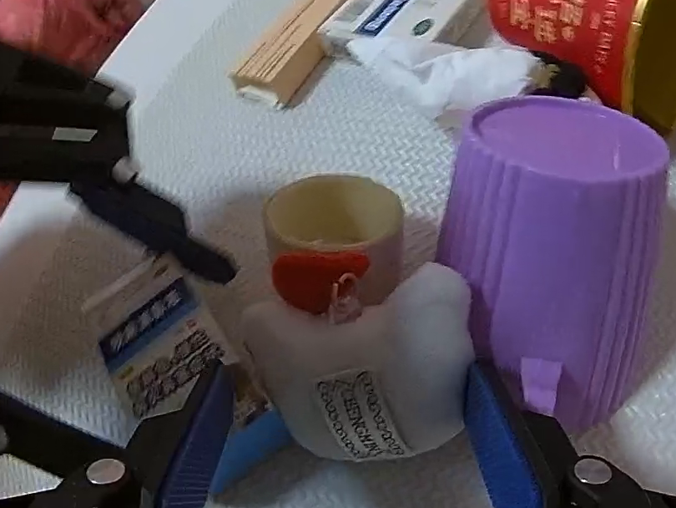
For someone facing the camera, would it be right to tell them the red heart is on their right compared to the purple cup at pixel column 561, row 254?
yes
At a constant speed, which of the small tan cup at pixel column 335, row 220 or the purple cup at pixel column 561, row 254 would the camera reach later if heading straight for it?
the small tan cup
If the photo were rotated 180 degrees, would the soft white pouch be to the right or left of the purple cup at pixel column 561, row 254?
right
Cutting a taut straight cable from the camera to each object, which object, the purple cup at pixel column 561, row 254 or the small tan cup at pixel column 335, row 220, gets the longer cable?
the small tan cup
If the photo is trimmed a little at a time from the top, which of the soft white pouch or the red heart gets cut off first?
the red heart
